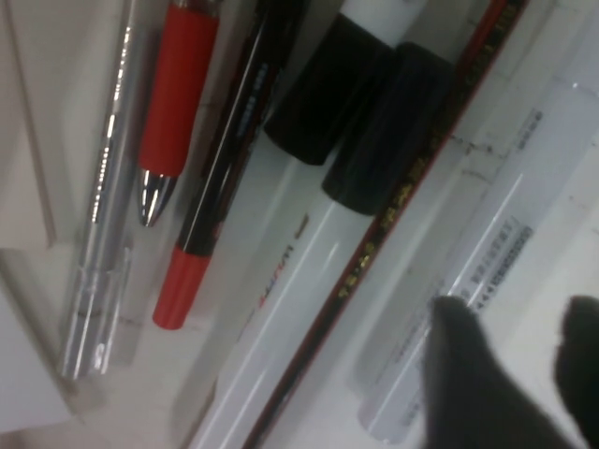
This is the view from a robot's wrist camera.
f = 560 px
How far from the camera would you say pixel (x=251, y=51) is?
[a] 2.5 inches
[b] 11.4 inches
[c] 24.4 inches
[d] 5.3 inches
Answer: [d] 5.3 inches
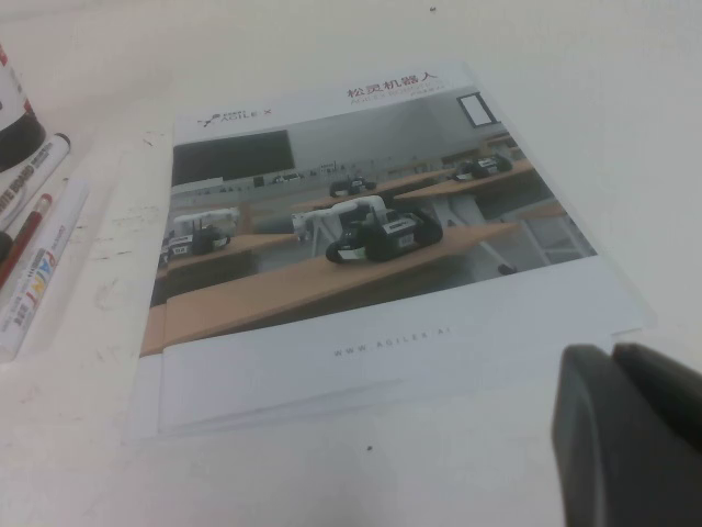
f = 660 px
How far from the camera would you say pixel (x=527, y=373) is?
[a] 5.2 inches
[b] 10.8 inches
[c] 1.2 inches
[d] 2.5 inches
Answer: [b] 10.8 inches
